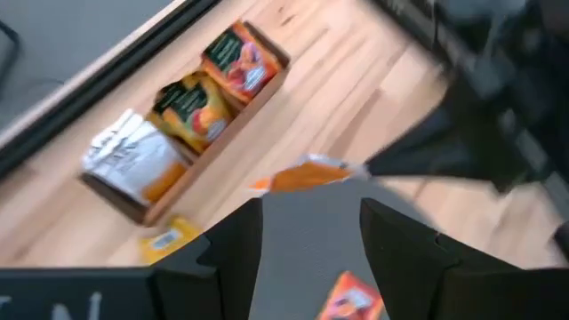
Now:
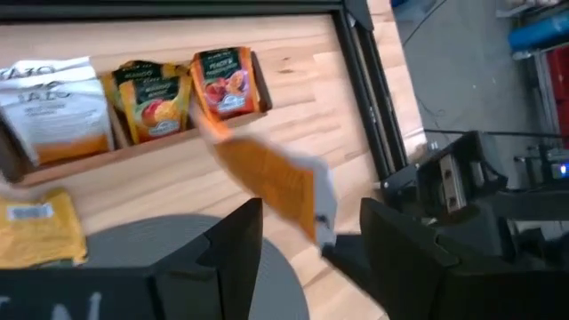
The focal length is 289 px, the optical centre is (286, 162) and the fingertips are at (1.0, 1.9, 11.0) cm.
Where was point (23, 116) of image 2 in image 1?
[120, 175]
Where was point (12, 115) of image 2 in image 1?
[113, 178]
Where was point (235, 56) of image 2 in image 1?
[232, 35]
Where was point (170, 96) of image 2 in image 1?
[204, 101]
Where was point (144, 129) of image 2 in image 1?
[202, 139]
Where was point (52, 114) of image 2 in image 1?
[135, 164]
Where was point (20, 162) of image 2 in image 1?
[138, 209]
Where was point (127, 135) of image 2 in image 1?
[192, 151]
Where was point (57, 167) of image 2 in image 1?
[161, 200]
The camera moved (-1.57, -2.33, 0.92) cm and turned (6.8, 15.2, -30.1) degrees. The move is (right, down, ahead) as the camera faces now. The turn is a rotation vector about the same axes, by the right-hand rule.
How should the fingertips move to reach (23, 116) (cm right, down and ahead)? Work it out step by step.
Same point in image 1: (120, 175)
Lens distortion: small
Corrected for the turn = (120, 175) rotated by (-6.8, -15.2, 30.1) degrees = (13, 88)
Disparity in y = 88 - 116 = -28 px
Pixels from centre = 88 - 162 = -74 px
Depth = (focal length × move down - pixels from centre × move ahead) / disparity = (289 × (-2.33) - (-74) × 0.92) / (-28) = (-673.37 - (-68.08)) / (-28) = -605.29 / (-28) = 21.6 cm
Right of the camera ≈ -20.0 cm
Down from the camera ≈ -3.5 cm
Offset = (right, down, depth) - fingertips = (-20.0, -3.5, 21.6) - (1.0, 1.9, 11.0) = (-21.0, -5.4, 10.6) cm
Between the fingers? no
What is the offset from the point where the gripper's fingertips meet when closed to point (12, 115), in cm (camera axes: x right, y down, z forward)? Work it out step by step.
Same point in image 1: (113, 178)
Lens distortion: small
Corrected for the turn = (113, 178) rotated by (-6.8, -15.2, 30.1) degrees = (2, 87)
Disparity in y = 87 - 115 = -28 px
Pixels from centre = 87 - 162 = -75 px
Depth = (focal length × move down - pixels from centre × move ahead) / disparity = (289 × (-2.33) - (-75) × 0.92) / (-28) = (-673.37 - (-69)) / (-28) = -604.37 / (-28) = 21.6 cm
Right of the camera ≈ -20.8 cm
Down from the camera ≈ -3.6 cm
Offset = (right, down, depth) - fingertips = (-20.8, -3.6, 21.6) - (1.0, 1.9, 11.0) = (-21.8, -5.5, 10.6) cm
Between the fingers? no
